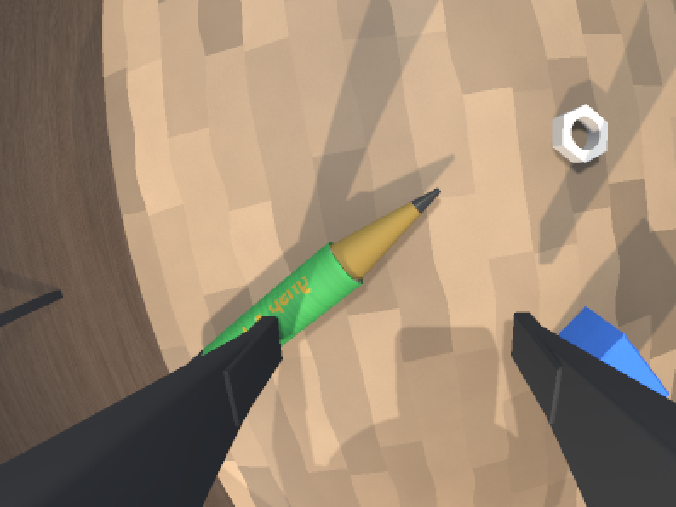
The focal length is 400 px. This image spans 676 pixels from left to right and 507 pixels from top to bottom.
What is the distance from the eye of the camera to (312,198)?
146mm

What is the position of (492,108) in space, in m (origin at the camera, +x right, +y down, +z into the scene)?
(0.056, -0.054, 0.130)

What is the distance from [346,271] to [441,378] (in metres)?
0.064

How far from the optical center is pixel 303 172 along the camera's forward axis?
144 mm

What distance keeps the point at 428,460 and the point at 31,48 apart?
6.190ft

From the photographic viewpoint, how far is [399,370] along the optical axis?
15.5cm

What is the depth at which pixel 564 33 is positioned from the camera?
0.120 meters

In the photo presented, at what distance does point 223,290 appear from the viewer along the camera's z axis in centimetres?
15.8

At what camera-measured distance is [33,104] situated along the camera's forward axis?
117.7cm

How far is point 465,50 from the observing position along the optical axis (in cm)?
12.7

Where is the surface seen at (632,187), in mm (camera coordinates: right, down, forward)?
(119, -27, 127)

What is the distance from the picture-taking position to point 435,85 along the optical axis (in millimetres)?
132

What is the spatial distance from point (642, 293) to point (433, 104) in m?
0.122

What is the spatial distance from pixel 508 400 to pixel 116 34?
24.1cm
